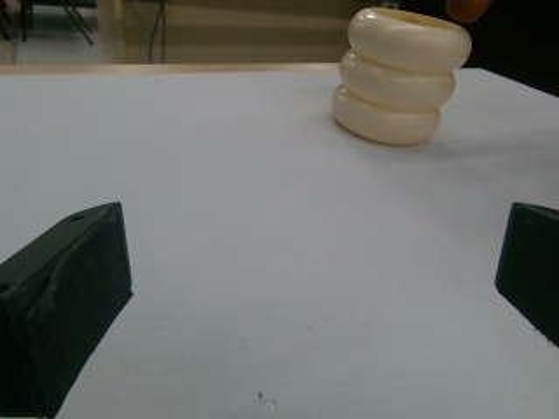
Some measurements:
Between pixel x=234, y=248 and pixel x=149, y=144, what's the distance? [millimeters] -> Roughly 127 mm.
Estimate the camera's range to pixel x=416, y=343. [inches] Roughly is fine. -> The depth is 7 in.
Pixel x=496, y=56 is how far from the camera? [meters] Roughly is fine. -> I'd estimate 0.84 m.
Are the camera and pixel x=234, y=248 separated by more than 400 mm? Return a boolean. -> False
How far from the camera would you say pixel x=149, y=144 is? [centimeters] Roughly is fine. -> I'd say 28 cm.
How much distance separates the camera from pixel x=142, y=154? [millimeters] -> It's roughly 267 mm from the lens.
